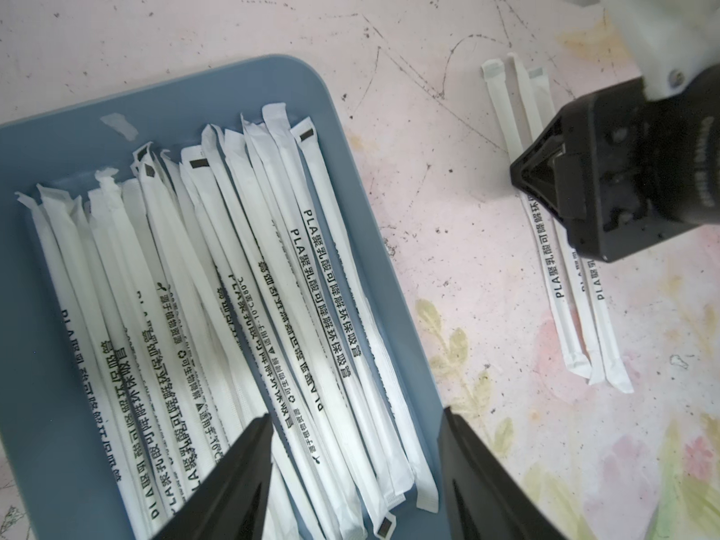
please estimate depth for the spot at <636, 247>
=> I'd estimate 12.8 cm.
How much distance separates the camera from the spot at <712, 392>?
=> The spot at <712, 392> sits about 23.8 cm away.
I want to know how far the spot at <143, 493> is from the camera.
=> Looks like 16.0 cm.
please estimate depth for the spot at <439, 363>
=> Maybe 20.4 cm.
